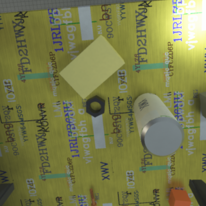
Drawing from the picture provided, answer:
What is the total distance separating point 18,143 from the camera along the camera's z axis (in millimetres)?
403

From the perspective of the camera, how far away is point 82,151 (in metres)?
0.399

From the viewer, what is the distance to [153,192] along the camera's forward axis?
41.3cm

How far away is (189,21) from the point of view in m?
0.320

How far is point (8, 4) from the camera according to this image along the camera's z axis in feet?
2.972

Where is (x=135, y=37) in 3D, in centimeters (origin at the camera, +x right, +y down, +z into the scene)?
(5.5, -11.0, 33.4)

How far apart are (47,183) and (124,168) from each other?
159mm

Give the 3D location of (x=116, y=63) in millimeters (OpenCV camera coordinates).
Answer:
(18, -54, 276)

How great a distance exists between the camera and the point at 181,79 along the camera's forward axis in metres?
0.346

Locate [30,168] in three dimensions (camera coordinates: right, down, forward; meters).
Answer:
(-0.141, 0.128, 0.416)

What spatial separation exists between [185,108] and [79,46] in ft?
0.717

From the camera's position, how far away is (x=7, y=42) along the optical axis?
1.157ft

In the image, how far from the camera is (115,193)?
1.377 feet

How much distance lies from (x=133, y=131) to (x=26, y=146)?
207 millimetres

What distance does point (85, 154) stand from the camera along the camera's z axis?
0.400 meters

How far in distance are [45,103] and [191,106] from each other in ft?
0.879
